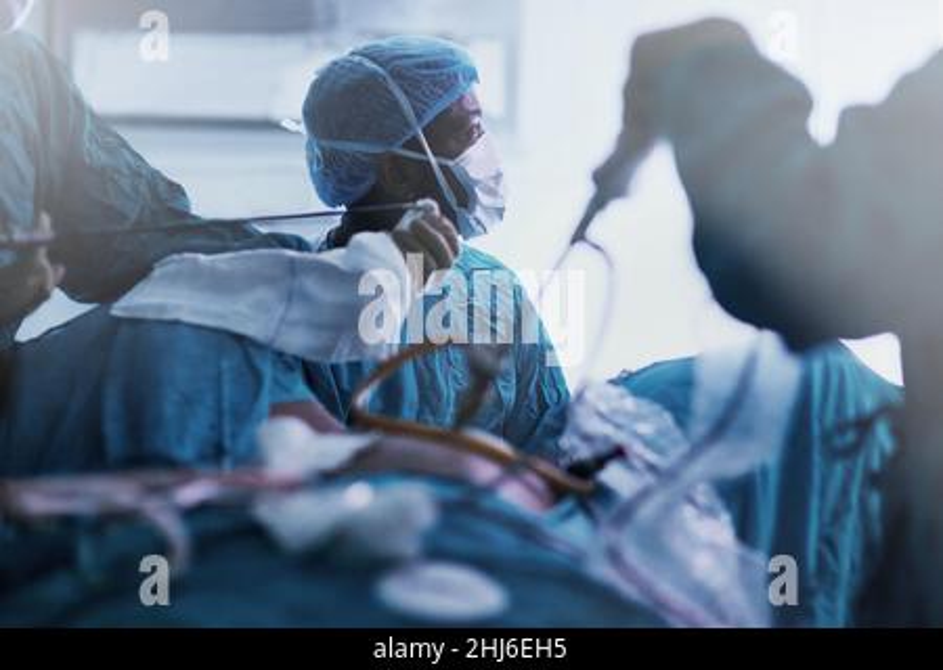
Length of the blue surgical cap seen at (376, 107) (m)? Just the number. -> 0.25
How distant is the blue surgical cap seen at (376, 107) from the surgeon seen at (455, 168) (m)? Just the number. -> 0.13
